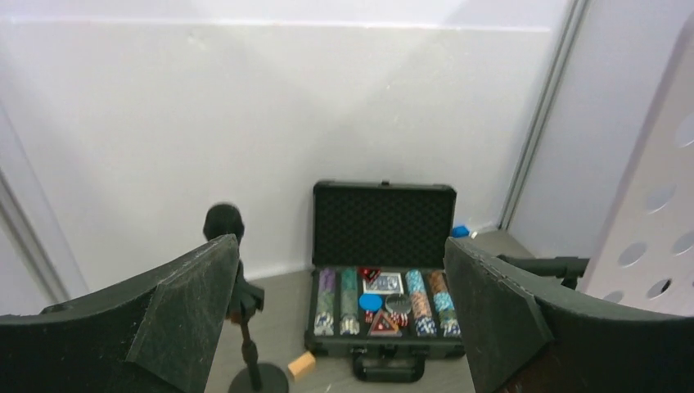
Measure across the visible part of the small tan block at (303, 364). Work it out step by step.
Actual size ≈ 4.9 cm
Edges: (292, 373), (314, 357)
Apparent size = √((314 − 292)² + (373 − 357)²) = 27 px
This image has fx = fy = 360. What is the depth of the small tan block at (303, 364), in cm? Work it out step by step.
Depth = focal length × actual size / apparent size = 360 × 4.9 / 27 = 65.3 cm
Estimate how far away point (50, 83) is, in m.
0.574
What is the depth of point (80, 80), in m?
0.586
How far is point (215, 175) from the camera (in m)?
0.750
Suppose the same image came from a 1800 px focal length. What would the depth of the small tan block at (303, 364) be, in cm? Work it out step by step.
Depth = focal length × actual size / apparent size = 1800 × 4.9 / 27 = 326.7 cm
